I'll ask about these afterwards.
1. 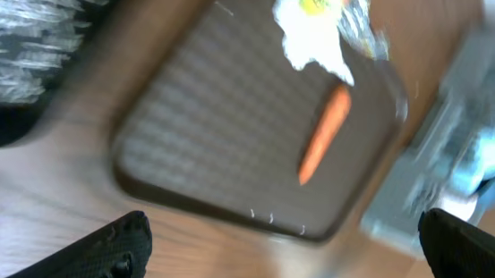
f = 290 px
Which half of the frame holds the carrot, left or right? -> right
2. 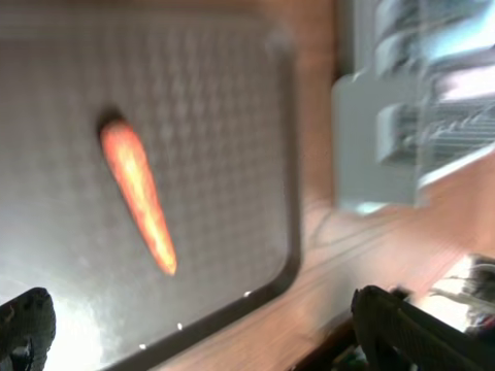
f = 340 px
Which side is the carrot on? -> left
